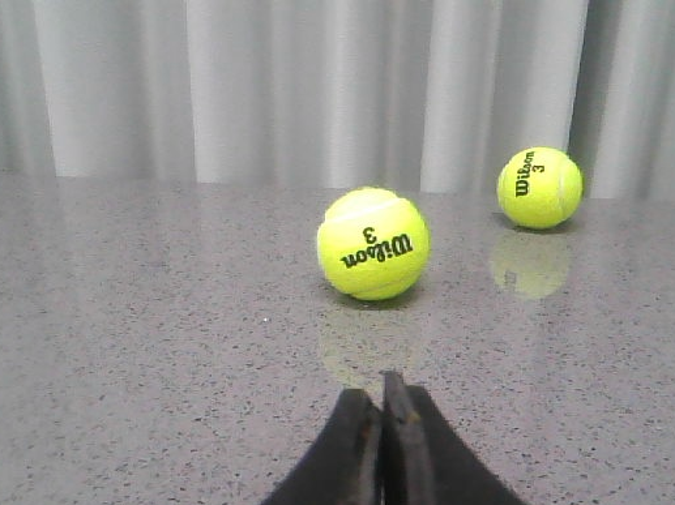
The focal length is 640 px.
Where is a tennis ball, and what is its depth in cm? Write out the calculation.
Position in the image: (372, 243)
Edges: (352, 296), (394, 192)
Apparent size = √((394 − 352)² + (296 − 192)²) = 112 px
Real size ≈ 6.3 cm
Distance = focal length × real size ÷ apparent size = 640 × 6.3 ÷ 112 = 36.0 cm
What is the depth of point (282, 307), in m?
0.36
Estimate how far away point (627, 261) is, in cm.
45.7
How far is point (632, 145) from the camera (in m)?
0.62
